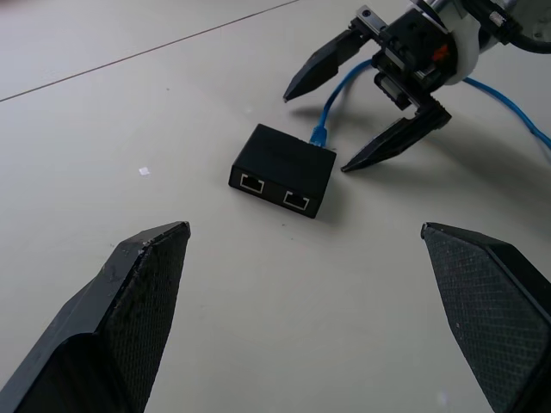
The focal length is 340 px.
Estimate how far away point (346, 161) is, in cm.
24.9
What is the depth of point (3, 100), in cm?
21.7
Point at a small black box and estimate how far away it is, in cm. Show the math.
Location: (278, 168)
Edges: (240, 153), (325, 186)
Span in the image = sqrt((325 - 240)**2 + (186 - 153)**2) = 91 px
True span ~ 5.7 cm
Depth = focal length * true span / span in the image = 340 * 5.7 / 91 = 21.3 cm
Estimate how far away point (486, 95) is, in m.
0.360
